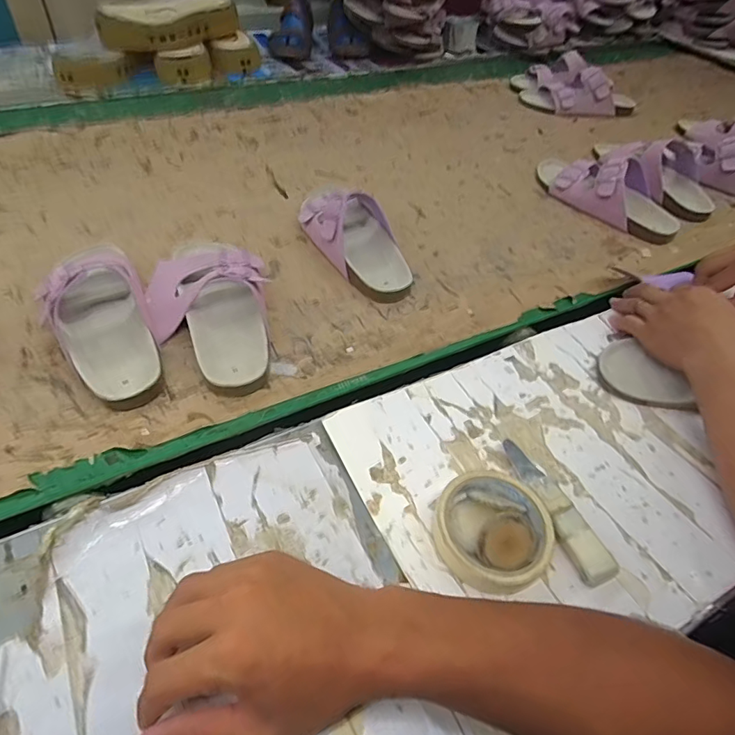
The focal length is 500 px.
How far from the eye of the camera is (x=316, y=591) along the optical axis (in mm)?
305

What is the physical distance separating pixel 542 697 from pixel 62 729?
286 mm

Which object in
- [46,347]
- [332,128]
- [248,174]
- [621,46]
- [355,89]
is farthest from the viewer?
[621,46]

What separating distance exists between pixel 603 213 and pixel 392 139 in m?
0.38

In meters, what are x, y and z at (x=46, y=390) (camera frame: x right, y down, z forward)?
(-0.305, 0.022, 0.472)

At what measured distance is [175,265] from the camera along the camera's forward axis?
1.948 ft

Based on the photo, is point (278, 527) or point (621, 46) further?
point (621, 46)

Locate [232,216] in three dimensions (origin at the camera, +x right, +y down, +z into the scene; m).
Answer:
(-0.186, -0.207, 0.682)

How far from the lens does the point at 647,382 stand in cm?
54.2

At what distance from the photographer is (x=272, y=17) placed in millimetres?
1249

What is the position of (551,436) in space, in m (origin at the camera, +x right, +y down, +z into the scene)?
(0.180, 0.067, 0.486)

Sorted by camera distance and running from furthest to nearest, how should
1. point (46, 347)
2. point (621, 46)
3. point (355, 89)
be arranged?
point (621, 46) > point (355, 89) > point (46, 347)

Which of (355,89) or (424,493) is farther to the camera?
(355,89)

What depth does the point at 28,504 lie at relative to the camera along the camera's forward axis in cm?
39.9

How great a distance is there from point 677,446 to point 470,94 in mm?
903

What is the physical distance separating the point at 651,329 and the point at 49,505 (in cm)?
60.8

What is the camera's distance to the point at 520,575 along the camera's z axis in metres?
0.37

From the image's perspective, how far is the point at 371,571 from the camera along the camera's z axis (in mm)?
380

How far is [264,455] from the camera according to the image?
1.416 feet

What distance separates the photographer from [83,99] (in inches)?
35.55

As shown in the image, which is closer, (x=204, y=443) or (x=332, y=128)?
(x=204, y=443)

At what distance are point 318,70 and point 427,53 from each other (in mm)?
309

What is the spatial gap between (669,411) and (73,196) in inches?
30.69
